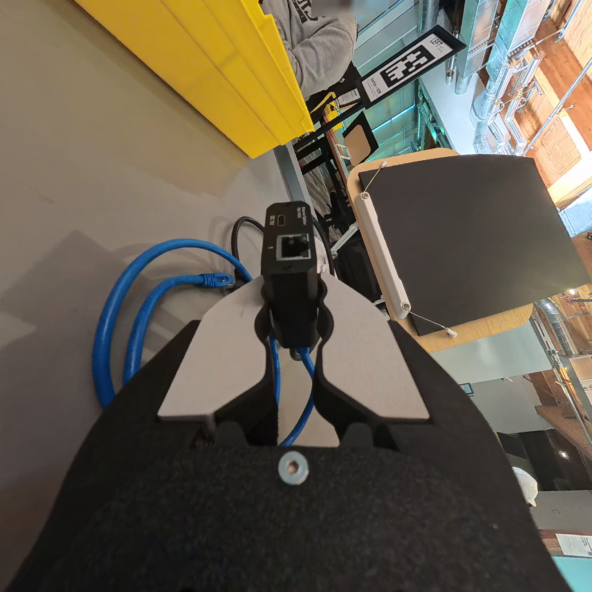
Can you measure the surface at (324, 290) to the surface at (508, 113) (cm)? 557.6
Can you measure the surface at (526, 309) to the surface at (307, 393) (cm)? 39.0
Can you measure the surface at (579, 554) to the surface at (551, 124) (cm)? 632.6
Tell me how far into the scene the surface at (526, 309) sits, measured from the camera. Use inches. 15.9
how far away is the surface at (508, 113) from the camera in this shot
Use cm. 375.1
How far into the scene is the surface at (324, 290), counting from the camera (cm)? 11.1
